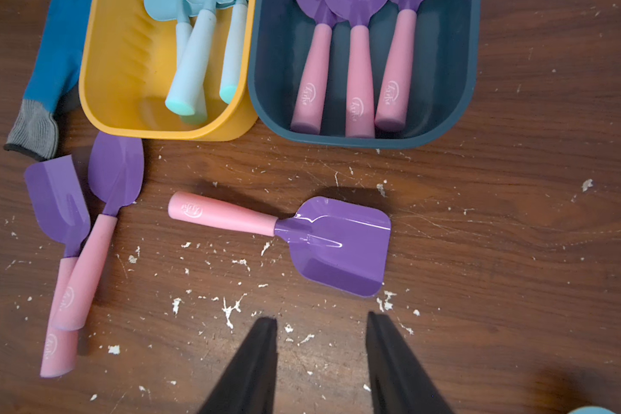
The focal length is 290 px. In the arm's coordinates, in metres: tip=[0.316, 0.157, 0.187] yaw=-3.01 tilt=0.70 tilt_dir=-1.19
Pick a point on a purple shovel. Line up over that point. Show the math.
Purple shovel: at (336, 249)
Spot straight below the gripper: (350, 275)
Offset right in the picture ≈ -0.012 m
Offset up in the picture ≈ 0.020 m
Picture right, in the arm's axes = (cos(yaw), sin(yaw)) = (cos(-3.01), sin(-3.01)) = (-0.991, -0.131)
Picture up, in the arm's axes = (-sin(yaw), cos(yaw)) = (0.131, -0.991)
Move = offset right * picture right + offset up * picture up = -0.012 * (-0.991, -0.131) + 0.020 * (0.131, -0.991) = (0.015, -0.018) m
Target = tip + move = (0.316, 0.157) + (0.015, -0.018) = (0.331, 0.139) m
Distance to move = sqrt(0.015^2 + (-0.018)^2) = 0.023 m
Already lined up (within 0.02 m)? 0.023 >= 0.02, so no
